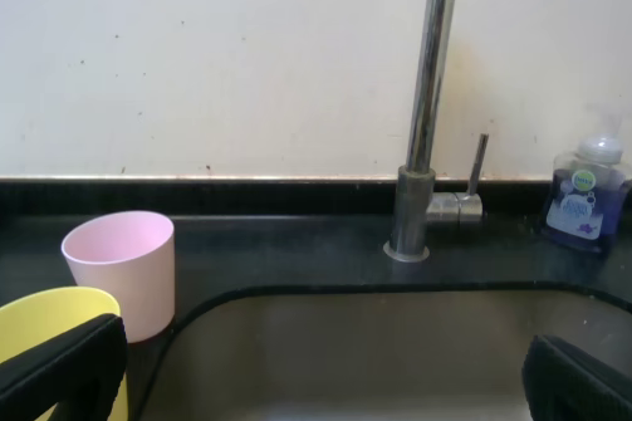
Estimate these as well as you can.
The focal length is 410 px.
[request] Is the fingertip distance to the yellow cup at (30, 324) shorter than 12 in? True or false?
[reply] True
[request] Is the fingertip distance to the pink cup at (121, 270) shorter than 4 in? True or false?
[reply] False
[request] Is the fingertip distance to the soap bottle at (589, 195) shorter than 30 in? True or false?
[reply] True
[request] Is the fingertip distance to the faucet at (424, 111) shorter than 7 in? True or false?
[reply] False
